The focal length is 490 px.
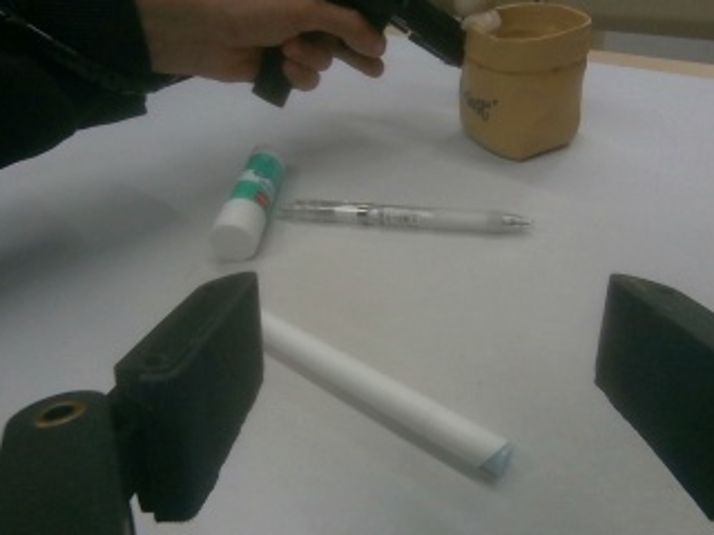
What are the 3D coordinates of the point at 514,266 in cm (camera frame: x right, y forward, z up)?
(7.9, 23.9, 0.1)

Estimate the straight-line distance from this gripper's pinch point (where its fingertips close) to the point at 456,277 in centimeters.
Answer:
13.2

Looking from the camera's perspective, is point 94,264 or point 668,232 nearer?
point 668,232

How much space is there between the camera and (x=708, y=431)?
6.9 centimetres

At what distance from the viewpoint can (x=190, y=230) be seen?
30.9 cm

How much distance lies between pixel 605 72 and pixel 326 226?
30.2cm

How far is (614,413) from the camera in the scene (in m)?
0.170

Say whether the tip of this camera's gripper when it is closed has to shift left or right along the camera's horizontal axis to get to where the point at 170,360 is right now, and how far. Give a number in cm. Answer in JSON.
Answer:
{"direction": "left", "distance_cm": 4.1}

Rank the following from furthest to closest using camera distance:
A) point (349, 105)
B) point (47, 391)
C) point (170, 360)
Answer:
point (349, 105)
point (47, 391)
point (170, 360)

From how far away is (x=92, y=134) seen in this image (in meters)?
0.458

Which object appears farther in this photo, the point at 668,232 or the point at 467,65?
the point at 467,65

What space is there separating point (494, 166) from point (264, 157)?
0.151 meters

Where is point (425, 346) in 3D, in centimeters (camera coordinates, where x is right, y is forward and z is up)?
(3.0, 20.8, -3.4)

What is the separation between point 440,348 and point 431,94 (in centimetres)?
28.8

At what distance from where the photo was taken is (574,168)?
11.79 inches

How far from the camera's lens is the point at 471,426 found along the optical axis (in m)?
0.163

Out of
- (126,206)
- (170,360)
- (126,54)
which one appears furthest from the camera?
(126,206)

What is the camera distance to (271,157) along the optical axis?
32.5 centimetres

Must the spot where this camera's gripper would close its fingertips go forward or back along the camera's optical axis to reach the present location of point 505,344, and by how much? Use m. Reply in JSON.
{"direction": "forward", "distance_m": 0.091}

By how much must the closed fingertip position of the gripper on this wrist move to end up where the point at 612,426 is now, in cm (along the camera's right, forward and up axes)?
(7.5, 5.5, -5.0)

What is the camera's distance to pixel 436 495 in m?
0.159

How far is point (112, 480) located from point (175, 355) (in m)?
0.020

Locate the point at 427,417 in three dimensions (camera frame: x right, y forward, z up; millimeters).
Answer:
(25, 171, -54)

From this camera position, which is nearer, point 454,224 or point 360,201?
point 454,224

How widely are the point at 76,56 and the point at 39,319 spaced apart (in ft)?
0.486

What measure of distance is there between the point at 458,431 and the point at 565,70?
0.737ft

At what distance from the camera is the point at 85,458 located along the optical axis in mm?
55
